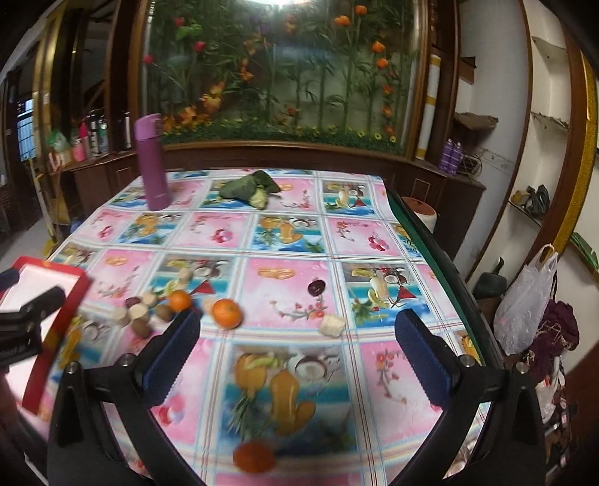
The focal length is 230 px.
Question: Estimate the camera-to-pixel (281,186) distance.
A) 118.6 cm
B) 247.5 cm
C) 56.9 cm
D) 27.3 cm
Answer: C

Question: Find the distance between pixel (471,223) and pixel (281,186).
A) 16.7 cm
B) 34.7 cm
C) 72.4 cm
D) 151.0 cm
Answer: D

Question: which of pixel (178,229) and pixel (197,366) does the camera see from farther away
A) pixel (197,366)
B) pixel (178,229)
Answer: B

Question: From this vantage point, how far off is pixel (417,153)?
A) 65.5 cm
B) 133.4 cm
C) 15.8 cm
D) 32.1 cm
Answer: B

